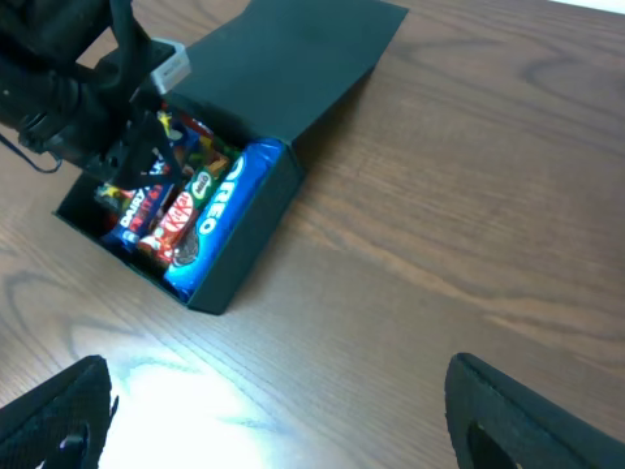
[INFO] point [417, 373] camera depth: 40.4 centimeters
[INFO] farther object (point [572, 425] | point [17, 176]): Point [17, 176]
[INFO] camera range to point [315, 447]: 40.0 centimeters
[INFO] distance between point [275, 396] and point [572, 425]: 38.5 centimeters
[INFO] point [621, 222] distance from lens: 41.1 centimeters
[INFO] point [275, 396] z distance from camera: 41.9 centimeters
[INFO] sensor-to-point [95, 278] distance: 48.8 centimeters
